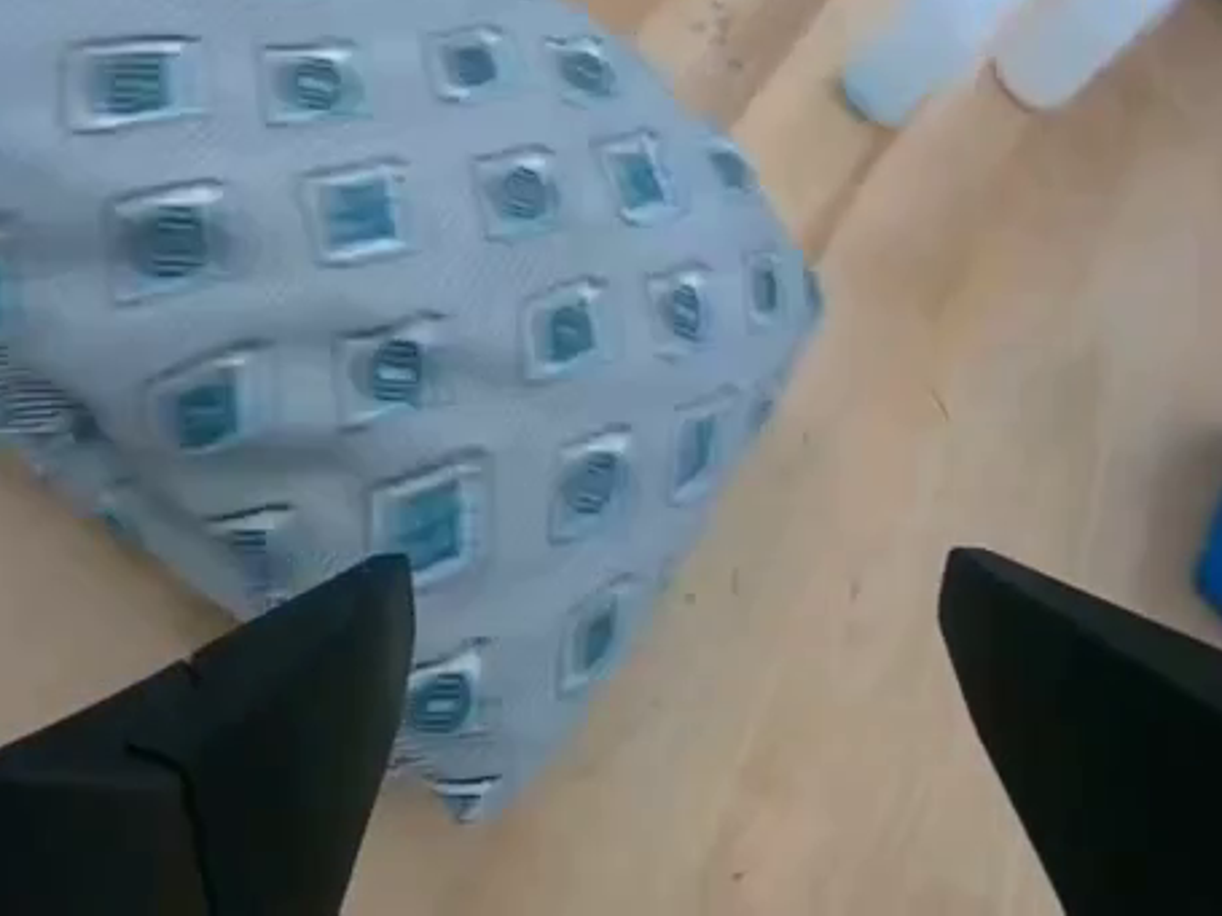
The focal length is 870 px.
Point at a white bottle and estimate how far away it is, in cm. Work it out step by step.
Position in the image: (925, 52)
Endpoints: (901, 1), (980, 62)
Span in pixels = sqrt((980 - 901)^2 + (62 - 1)^2) = 100 px
Physical span: about 3.4 cm
Distance = focal length * physical span / span in pixels = 870 * 3.4 / 100 = 29.6 cm
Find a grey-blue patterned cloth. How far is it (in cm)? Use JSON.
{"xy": [323, 256], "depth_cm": 15.7}
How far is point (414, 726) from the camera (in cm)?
15.4
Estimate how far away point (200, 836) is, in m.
0.061
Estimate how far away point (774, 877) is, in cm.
19.7
